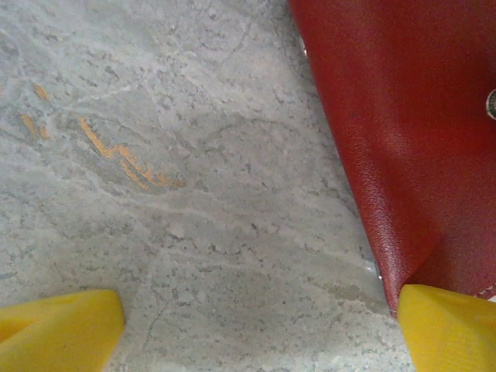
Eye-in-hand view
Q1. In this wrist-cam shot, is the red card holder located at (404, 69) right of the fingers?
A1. Yep.

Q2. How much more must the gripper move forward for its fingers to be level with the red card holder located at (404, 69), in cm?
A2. About 1.8 cm.

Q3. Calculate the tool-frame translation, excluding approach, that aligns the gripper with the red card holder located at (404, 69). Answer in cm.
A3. 3.9 cm to the right; 6.5 cm up.

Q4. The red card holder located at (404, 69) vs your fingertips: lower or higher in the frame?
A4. Higher.

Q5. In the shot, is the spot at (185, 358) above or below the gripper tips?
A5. Below.

